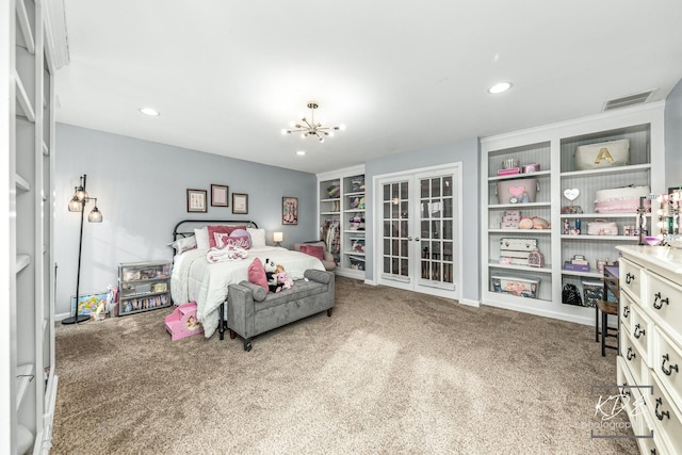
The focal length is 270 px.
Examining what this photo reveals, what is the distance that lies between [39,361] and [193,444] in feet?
2.74

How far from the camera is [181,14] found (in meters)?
1.57

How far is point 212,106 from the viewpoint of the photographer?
278cm

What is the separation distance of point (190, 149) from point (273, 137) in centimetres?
158

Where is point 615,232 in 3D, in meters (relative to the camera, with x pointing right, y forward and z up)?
(3.12, 3.06, -0.06)

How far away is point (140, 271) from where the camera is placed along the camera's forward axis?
145 inches

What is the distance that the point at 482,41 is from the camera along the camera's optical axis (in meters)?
1.79

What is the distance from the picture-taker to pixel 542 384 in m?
1.97

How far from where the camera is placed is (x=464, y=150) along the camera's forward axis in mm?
3852

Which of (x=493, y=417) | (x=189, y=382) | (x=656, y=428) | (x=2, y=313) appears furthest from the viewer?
(x=189, y=382)

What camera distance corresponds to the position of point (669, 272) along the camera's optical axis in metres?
1.01

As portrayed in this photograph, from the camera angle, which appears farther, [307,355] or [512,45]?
[307,355]

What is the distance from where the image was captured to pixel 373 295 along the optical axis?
431 centimetres

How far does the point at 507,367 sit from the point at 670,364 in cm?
134

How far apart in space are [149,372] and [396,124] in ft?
11.3

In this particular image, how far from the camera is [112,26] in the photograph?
167 cm

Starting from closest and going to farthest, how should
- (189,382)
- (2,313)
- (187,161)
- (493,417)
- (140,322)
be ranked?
(2,313) < (493,417) < (189,382) < (140,322) < (187,161)

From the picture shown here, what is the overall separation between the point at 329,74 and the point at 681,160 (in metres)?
3.04

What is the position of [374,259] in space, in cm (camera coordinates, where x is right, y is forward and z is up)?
(62, 501, -59)

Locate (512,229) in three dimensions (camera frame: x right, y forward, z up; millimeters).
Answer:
(2309, 3637, -29)

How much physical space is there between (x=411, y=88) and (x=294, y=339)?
2.64 metres

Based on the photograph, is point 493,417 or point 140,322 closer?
point 493,417
